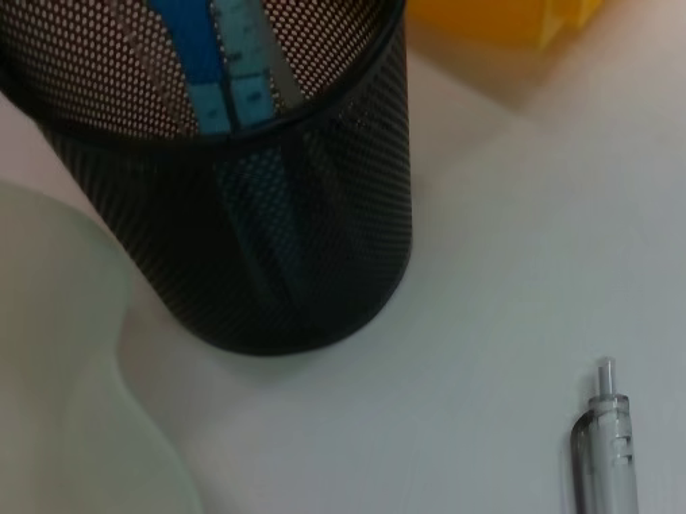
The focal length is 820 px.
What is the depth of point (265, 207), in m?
0.169
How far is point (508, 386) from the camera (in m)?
0.232
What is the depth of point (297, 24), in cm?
19.2
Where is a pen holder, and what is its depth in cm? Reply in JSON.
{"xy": [268, 230], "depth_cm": 17.8}
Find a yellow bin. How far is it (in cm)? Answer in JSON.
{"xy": [496, 20], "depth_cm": 25.5}
